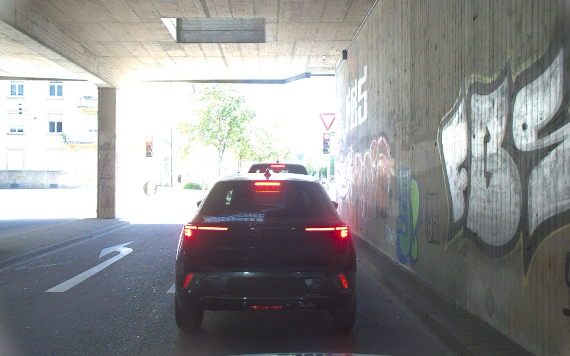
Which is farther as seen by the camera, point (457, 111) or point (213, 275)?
point (457, 111)

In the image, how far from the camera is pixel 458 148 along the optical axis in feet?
18.6

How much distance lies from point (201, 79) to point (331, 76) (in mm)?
4675

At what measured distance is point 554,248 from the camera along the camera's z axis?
12.4ft

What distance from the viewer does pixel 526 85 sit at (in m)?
4.19

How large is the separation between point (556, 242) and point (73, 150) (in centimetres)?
4914

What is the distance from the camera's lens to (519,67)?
431 cm

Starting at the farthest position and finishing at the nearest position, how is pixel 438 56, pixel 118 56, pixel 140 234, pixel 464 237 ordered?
pixel 118 56
pixel 140 234
pixel 438 56
pixel 464 237

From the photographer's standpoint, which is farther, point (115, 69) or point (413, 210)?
point (115, 69)

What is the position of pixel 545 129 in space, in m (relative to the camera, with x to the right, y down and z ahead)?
(2.09, -0.36, 3.91)

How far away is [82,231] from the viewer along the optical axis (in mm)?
11926

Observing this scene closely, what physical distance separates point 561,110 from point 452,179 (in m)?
2.27

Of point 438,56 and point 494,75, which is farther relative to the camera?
point 438,56

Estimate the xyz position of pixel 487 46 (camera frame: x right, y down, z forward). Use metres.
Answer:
(2.04, -1.26, 4.92)

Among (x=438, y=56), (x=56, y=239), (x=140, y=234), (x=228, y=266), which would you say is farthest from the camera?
(x=140, y=234)

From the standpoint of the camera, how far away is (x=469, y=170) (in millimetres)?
5375

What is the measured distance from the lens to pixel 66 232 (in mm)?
11637

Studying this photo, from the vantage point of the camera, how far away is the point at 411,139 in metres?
7.53

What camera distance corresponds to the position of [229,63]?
14.9 metres

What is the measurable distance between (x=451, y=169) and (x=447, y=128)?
20.3 inches

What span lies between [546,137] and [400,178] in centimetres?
428

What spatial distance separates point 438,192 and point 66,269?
5.87 meters

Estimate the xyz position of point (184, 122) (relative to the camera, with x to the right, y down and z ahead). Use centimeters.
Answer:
(-1226, -585, 5582)
